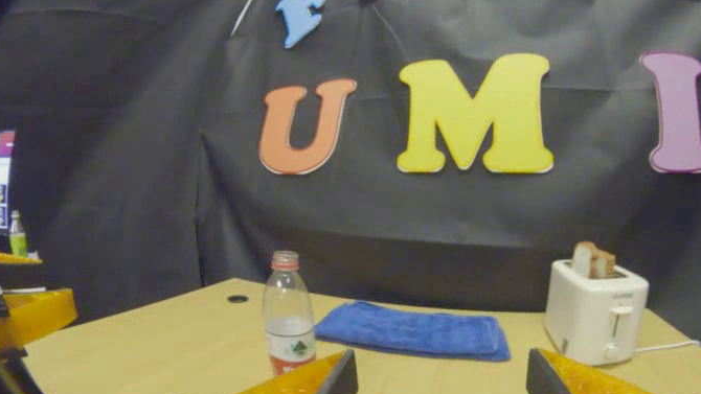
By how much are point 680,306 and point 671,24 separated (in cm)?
72.0

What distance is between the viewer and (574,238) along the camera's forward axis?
570 millimetres

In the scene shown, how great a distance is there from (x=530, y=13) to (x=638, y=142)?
0.416m

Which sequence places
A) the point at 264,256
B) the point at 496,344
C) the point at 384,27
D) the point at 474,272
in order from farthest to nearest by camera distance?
the point at 264,256 > the point at 384,27 > the point at 474,272 > the point at 496,344

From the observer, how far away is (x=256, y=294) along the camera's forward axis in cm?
84.5

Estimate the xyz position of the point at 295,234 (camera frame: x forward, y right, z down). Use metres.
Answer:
(0.893, -0.145, 0.106)

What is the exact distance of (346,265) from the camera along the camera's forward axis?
831 mm

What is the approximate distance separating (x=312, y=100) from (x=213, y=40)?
54.7cm

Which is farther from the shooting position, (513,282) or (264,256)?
(264,256)

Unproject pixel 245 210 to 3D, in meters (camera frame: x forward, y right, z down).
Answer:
(0.958, -0.302, 0.036)

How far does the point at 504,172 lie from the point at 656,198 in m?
0.323

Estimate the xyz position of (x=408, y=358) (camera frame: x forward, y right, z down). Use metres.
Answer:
(0.490, 0.082, 0.291)

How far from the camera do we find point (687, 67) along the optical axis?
1.312 ft

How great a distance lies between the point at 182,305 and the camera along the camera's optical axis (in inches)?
28.76

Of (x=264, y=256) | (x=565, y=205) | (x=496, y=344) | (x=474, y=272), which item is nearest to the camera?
(x=496, y=344)

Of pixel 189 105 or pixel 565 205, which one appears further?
pixel 189 105

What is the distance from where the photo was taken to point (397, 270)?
0.768 metres

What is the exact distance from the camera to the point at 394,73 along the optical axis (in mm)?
785

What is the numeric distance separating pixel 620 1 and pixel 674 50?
0.604 ft

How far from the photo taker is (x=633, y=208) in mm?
501

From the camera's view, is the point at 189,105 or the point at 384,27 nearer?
the point at 384,27

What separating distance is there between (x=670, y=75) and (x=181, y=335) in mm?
1131

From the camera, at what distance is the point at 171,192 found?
101.1cm
